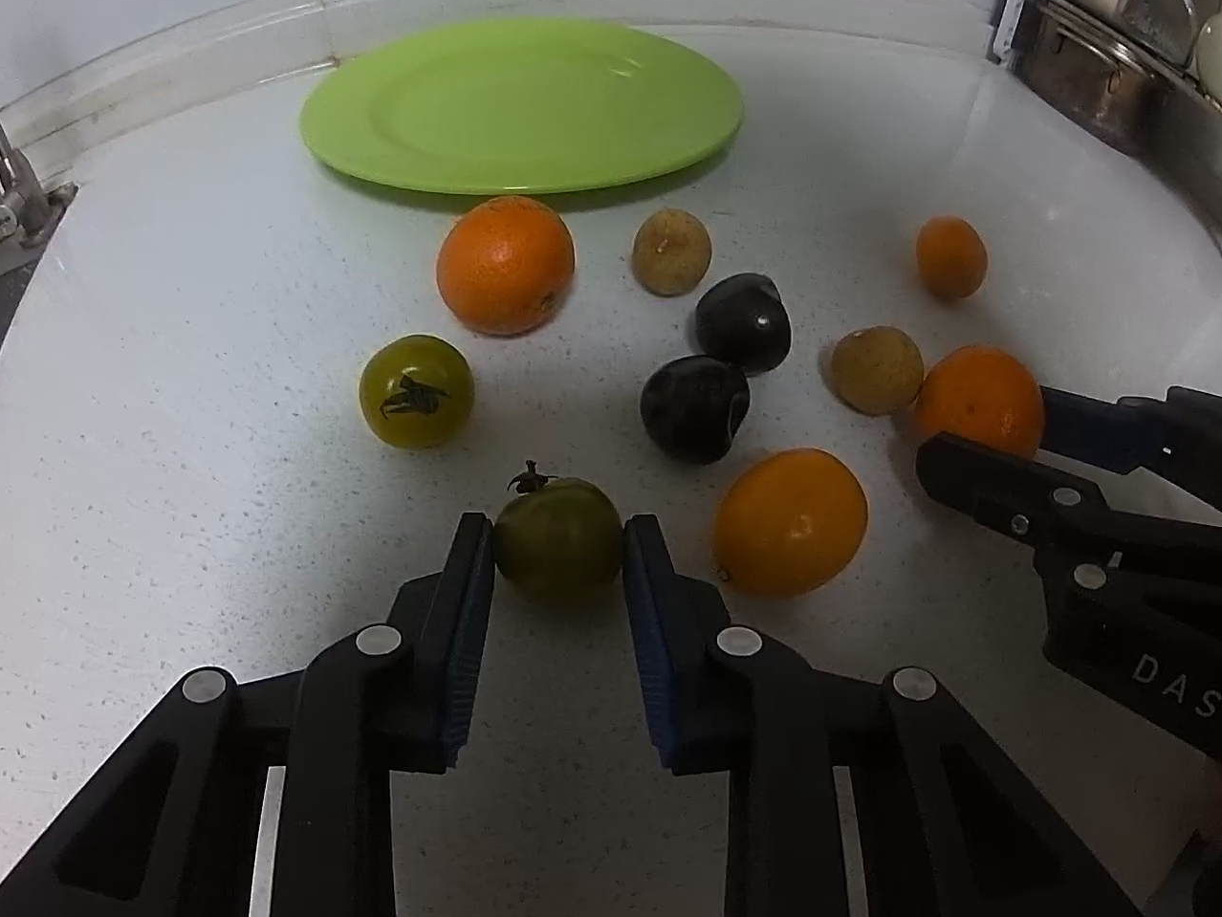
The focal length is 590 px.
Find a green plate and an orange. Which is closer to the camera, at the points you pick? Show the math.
Green plate: at (545, 106), depth ≈ 27.4 cm
Orange: at (508, 257), depth ≈ 15.2 cm
Depths: 15.2 < 27.4
Closer to the camera: orange
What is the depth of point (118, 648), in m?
0.110
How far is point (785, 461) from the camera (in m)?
0.121
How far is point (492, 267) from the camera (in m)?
0.152
